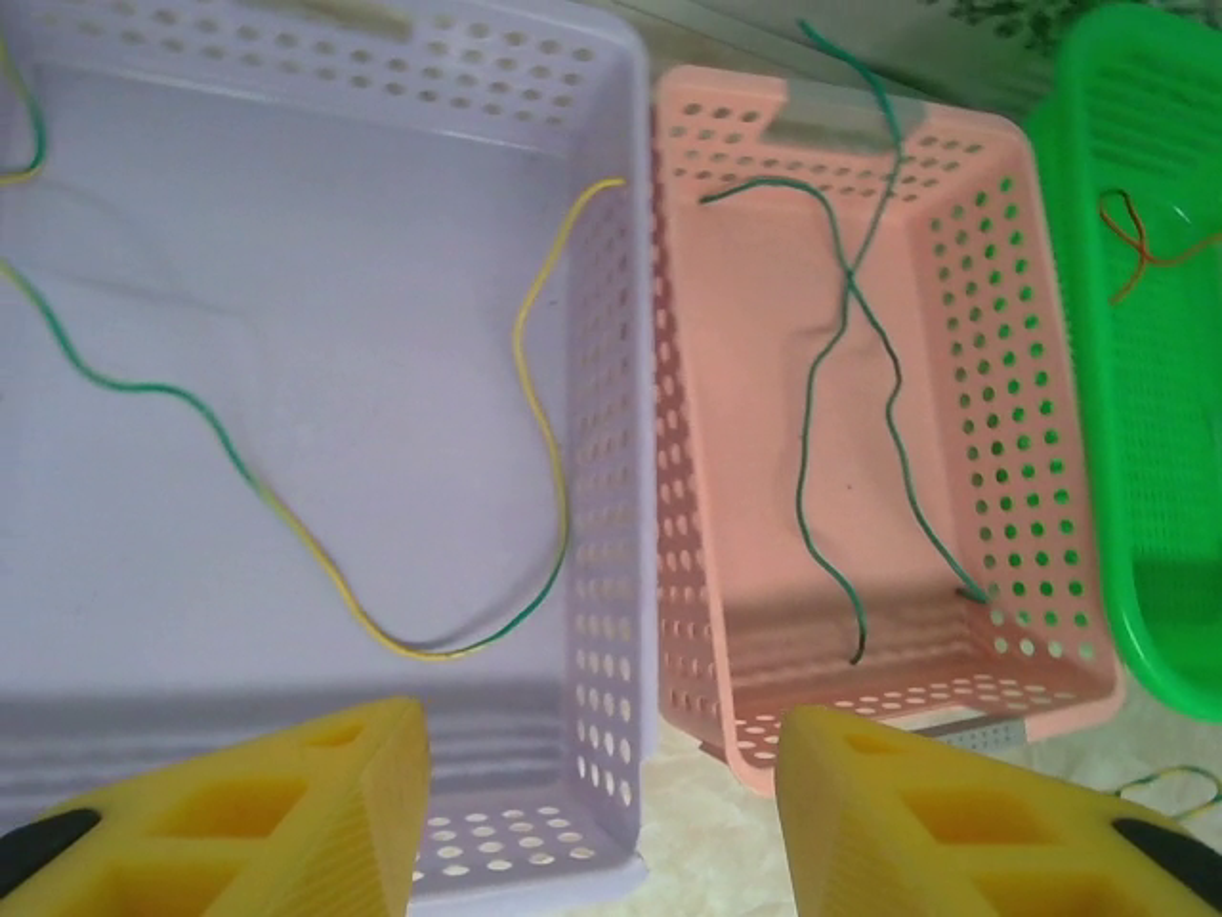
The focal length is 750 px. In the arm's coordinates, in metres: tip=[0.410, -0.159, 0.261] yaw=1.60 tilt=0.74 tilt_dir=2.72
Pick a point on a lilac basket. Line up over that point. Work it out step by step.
Lilac basket: pixel (615, 383)
Spot straight below the gripper: (388, 653)
Error right in the picture ≈ 0.076 m
Error up in the picture ≈ 0.109 m
Picture right, in the arm's axes = (cos(yaw), sin(yaw)) = (cos(1.60), sin(1.60)) = (-0.029, 1.000)
Picture up, in the arm's axes = (-sin(yaw), cos(yaw)) = (-1.000, -0.029)
Move = error right × picture right + error up × picture up = 0.076 × (-0.029, 1.000) + 0.109 × (-1.000, -0.029) = (-0.111, 0.073) m
Target = tip + move = (0.410, -0.159) + (-0.111, 0.073) = (0.299, -0.086) m
Distance to move = √((-0.111)² + 0.073²) = 0.133 m
Already lined up (within 0.02 m)? 0.133 ≥ 0.02, so no
